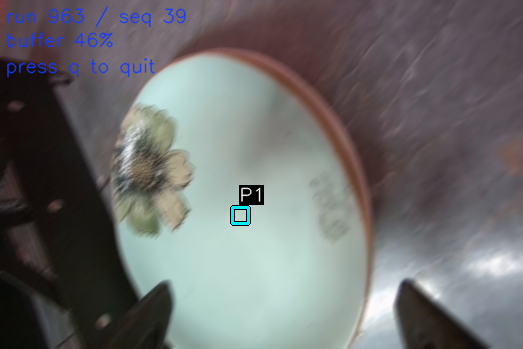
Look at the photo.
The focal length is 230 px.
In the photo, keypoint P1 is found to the left of the gripper.
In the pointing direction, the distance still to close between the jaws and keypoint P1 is 6.4 cm.
